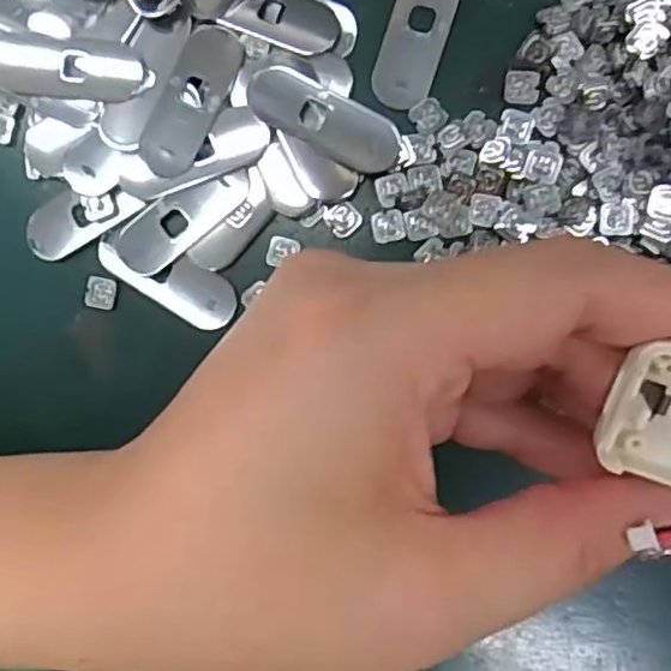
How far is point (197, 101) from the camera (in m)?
0.23
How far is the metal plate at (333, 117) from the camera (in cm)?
22.7
